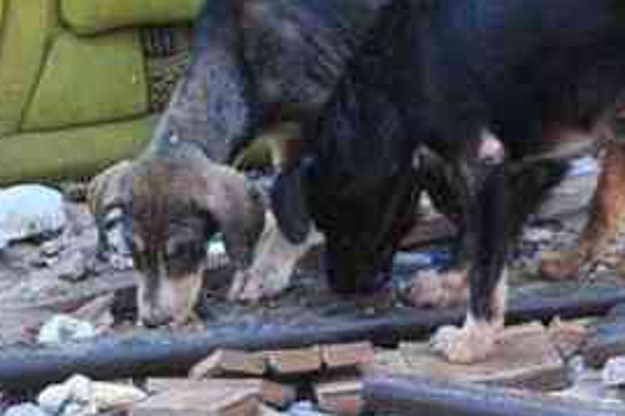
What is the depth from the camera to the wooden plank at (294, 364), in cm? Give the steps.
Opposite edges: (267, 366), (322, 360)
Physical size across the view ≈ 12.8 cm
Apparent size = √((322 - 267)² + (366 - 360)²) = 55 px
Focal length ≈ 2260 px
Depth = focal length × physical size / apparent size = 2260 × 12.8 / 55 = 526.0 cm
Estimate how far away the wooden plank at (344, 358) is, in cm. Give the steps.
Opposite edges: (322, 359), (374, 353)
Physical size across the view ≈ 12.1 cm
Apparent size = √((374 - 322)² + (359 - 353)²) = 52 px
Depth = focal length × physical size / apparent size = 2260 × 12.1 / 52 = 525.9 cm
